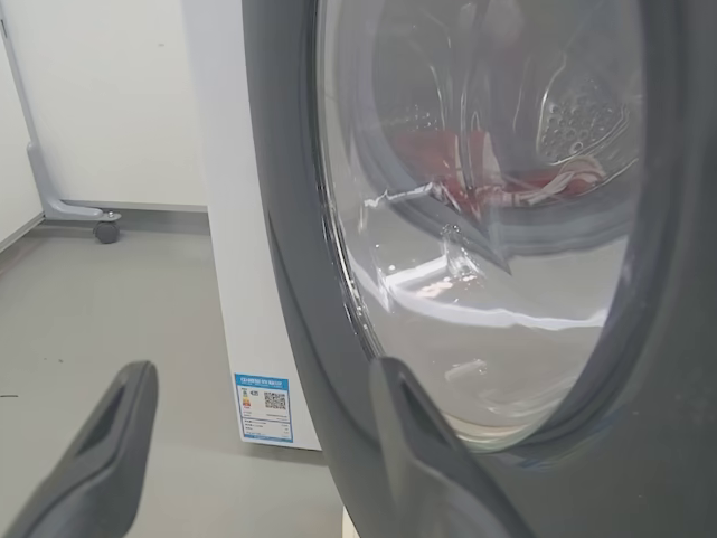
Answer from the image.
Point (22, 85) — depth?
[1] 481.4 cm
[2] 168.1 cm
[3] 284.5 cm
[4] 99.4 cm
[4] 99.4 cm

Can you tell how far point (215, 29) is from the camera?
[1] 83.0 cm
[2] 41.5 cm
[2] 41.5 cm

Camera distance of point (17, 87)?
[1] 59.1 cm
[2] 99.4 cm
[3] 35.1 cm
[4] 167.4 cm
[2] 99.4 cm

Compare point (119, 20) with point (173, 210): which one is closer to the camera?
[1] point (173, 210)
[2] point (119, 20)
[2] point (119, 20)

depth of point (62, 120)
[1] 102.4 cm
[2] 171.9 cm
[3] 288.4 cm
[1] 102.4 cm

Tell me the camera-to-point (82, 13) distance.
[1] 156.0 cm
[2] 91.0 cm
[2] 91.0 cm

